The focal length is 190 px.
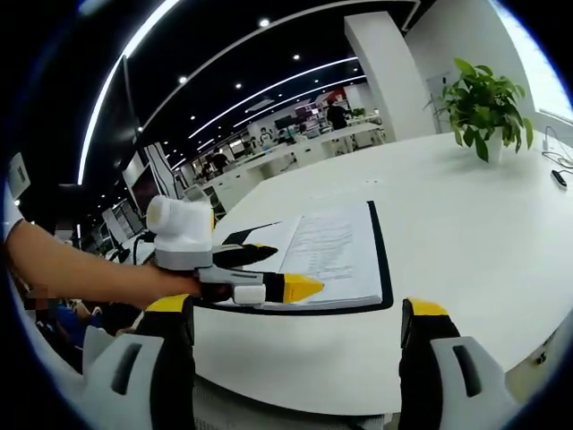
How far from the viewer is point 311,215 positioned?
0.509 meters

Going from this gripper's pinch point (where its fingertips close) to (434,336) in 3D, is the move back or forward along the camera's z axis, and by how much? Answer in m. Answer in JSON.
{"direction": "back", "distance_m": 0.070}

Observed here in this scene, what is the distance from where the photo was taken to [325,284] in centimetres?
28.0

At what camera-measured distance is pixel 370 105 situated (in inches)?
210.09

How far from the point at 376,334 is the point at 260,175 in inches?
122.36

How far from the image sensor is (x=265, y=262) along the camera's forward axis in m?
0.403

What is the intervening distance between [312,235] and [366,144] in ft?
15.672

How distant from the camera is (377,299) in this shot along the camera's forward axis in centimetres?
22.1

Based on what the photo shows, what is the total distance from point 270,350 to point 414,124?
3.014 meters

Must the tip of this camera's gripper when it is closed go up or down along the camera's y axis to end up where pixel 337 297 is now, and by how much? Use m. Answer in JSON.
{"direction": "down", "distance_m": 0.048}

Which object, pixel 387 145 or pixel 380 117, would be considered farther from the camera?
pixel 380 117

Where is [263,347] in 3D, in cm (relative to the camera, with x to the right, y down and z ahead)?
(-4.4, 18.4, 22.7)

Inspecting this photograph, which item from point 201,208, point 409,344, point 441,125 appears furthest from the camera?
point 441,125

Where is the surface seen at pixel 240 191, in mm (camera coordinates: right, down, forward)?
(-830, -445, 2824)

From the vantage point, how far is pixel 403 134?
7.213 ft

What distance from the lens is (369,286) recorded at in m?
0.240

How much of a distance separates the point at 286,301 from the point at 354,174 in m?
0.638

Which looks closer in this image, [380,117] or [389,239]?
[389,239]

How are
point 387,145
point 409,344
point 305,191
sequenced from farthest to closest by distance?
1. point 387,145
2. point 305,191
3. point 409,344

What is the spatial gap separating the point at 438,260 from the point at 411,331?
229 mm

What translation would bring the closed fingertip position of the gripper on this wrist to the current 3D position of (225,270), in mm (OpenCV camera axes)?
(-76, -9, 59)

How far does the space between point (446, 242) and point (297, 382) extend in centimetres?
31.1

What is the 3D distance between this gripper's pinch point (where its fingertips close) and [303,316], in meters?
0.154

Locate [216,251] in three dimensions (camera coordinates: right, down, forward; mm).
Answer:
(-105, 42, 237)

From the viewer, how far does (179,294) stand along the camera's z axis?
0.530ft

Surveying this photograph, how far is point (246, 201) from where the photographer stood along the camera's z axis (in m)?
1.001

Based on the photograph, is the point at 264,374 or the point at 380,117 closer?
the point at 264,374
